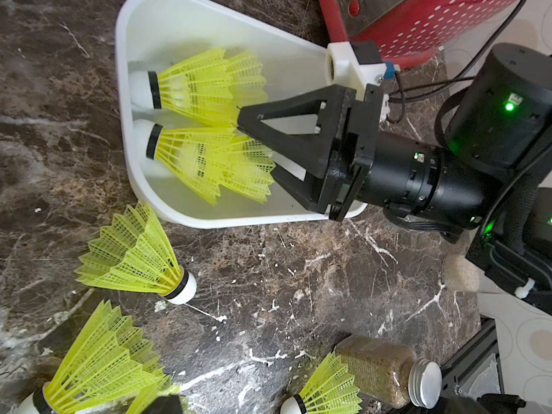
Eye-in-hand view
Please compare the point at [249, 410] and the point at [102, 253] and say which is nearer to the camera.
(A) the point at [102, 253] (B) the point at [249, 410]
(A)
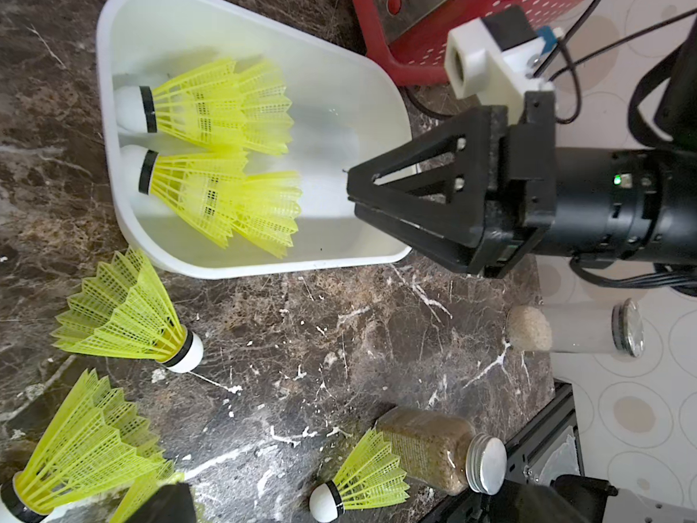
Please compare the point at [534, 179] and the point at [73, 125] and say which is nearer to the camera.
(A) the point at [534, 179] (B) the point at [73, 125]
(A)
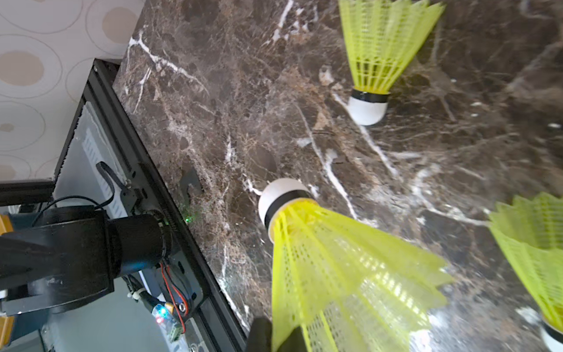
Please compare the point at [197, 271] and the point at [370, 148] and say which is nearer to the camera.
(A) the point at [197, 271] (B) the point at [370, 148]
(B)
